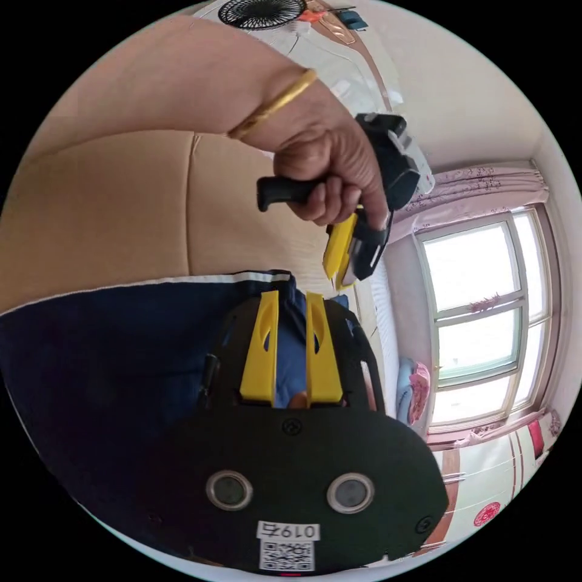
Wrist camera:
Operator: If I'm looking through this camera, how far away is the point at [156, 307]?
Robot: 0.19 m
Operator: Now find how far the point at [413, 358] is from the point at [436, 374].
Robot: 0.79 m
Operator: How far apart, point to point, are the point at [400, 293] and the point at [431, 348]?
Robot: 1.41 m
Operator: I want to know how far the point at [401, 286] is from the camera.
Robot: 3.10 m
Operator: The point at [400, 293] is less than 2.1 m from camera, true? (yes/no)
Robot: No
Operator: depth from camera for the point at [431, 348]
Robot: 2.84 m
